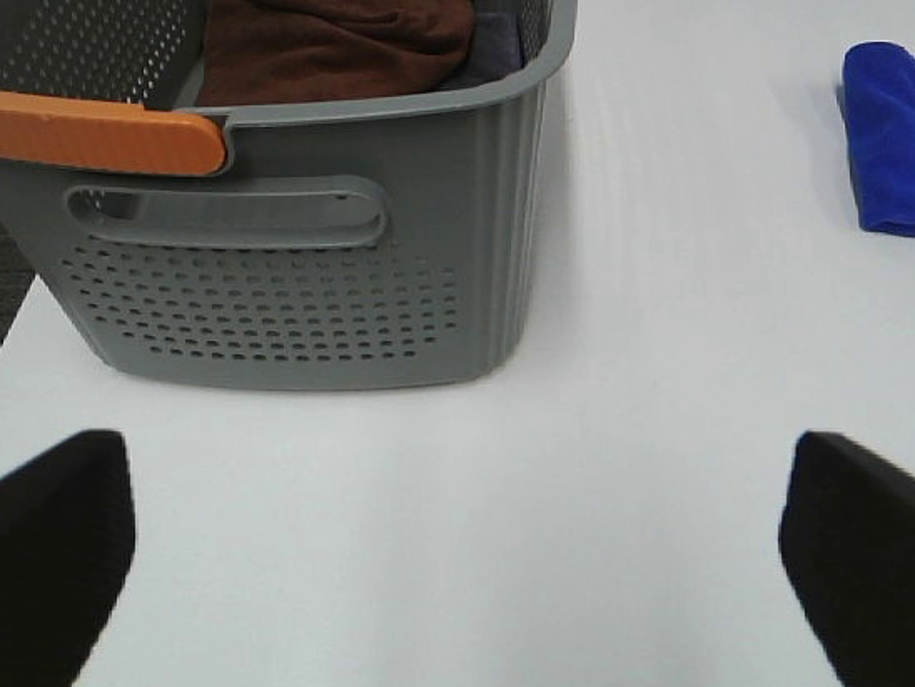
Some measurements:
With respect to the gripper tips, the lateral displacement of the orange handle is 4.9 in to the left.
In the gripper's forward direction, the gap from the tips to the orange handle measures 6.7 in.
